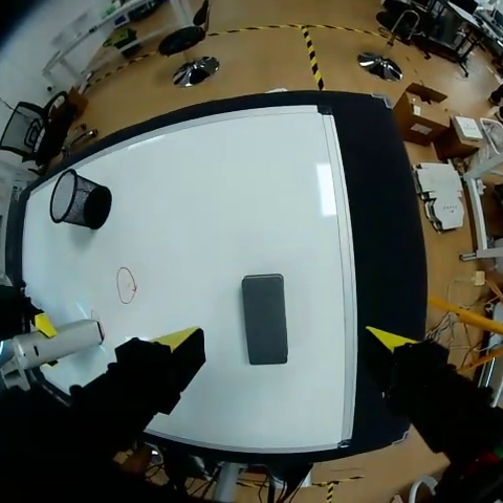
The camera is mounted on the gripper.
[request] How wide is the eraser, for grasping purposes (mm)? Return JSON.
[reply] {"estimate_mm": 48}
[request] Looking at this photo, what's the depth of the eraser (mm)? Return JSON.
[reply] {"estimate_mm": 251}
